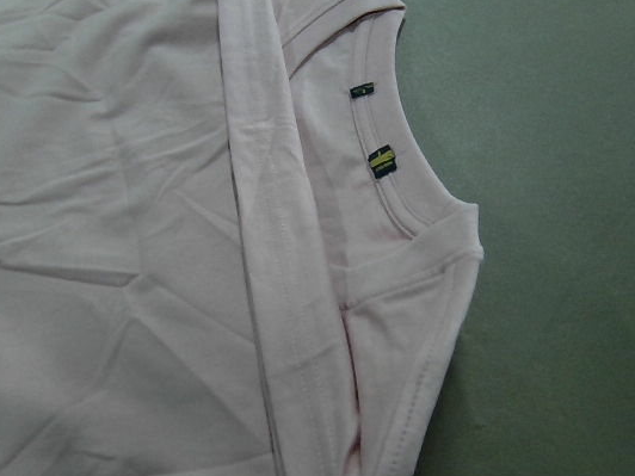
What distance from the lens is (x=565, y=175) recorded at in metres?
0.25

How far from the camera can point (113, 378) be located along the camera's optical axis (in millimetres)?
233

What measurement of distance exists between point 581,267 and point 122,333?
19.9 centimetres

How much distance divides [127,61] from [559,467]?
29.4 cm

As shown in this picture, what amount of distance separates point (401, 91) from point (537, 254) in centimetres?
10.8

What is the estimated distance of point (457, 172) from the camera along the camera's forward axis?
0.26m

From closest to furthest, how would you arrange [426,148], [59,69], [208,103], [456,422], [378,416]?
[378,416], [456,422], [426,148], [208,103], [59,69]

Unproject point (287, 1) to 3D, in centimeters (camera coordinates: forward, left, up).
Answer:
(31.4, 1.7, 13.3)

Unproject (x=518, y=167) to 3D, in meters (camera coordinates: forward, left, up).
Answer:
(0.258, -0.093, 0.033)

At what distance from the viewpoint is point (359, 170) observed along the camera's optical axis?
25.9cm

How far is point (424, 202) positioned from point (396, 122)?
0.152 feet

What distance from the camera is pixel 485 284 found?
235 millimetres

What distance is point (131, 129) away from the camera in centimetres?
29.6

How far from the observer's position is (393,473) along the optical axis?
0.17 m

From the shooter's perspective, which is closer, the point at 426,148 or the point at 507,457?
the point at 507,457

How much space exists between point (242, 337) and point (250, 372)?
0.052 feet

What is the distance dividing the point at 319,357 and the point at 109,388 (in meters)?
0.09

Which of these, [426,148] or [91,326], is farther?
[426,148]

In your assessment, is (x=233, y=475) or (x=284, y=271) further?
(x=284, y=271)

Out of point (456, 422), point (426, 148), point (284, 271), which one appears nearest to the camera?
point (456, 422)

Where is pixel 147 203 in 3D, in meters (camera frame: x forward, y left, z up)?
(0.271, 0.084, 0.017)

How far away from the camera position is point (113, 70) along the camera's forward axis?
1.036 feet

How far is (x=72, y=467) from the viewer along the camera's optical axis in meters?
0.22
